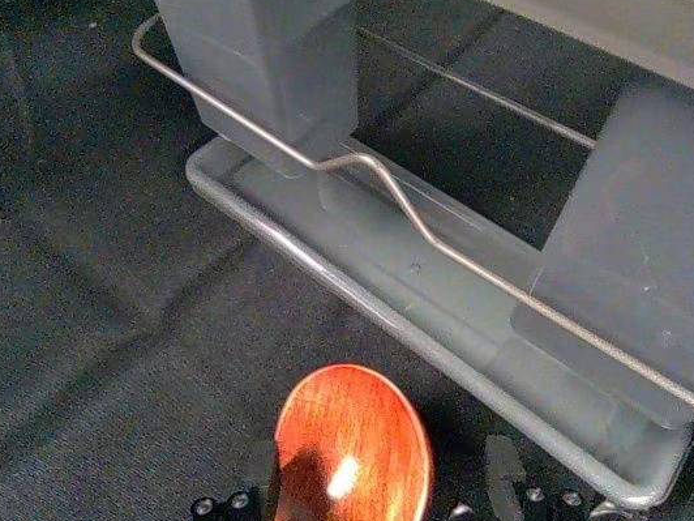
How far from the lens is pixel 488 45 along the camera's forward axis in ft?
1.016

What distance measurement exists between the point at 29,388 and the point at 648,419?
240 millimetres

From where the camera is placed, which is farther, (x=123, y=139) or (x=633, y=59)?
(x=123, y=139)

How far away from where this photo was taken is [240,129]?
198 mm

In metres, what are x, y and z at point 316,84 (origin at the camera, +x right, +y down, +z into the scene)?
(-0.011, -0.061, 0.177)

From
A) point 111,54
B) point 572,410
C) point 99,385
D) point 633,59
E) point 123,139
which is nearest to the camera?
point 633,59

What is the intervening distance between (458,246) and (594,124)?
0.389ft

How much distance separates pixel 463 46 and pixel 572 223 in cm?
22.6

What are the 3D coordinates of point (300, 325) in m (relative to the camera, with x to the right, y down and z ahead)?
(-0.020, 0.028, 0.218)

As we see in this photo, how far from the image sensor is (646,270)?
0.372 ft

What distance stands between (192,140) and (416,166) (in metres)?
0.119

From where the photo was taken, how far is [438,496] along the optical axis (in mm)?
187

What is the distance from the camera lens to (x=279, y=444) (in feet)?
0.572

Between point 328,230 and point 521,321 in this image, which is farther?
point 328,230

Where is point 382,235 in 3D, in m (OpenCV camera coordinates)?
(0.016, -0.011, 0.230)

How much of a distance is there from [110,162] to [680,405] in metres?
0.265

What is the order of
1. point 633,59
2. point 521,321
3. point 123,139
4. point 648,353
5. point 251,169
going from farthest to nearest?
point 123,139, point 251,169, point 521,321, point 648,353, point 633,59

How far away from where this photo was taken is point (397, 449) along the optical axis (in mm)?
159

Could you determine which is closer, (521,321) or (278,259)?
(521,321)

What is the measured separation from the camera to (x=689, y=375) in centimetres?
12.6

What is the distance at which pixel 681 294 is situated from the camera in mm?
111

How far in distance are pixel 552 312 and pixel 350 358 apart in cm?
9.8

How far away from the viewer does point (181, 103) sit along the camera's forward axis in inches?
11.29
